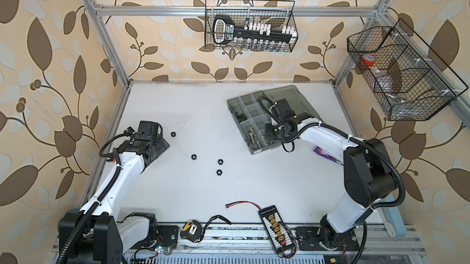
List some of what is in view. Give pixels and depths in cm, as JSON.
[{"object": "red black cable", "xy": [230, 204], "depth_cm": 82.9}, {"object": "yellow black tape measure", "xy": [192, 227], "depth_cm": 74.8}, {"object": "black charger board", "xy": [279, 235], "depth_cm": 74.7}]
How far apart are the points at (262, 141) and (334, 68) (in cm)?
59.9
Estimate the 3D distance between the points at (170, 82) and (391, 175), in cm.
104.4
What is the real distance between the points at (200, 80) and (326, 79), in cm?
71.7
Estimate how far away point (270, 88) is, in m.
1.195
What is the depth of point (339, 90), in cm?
125.3
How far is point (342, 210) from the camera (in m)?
0.589
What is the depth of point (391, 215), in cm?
75.2
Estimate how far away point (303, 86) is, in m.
1.209
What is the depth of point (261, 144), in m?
0.970
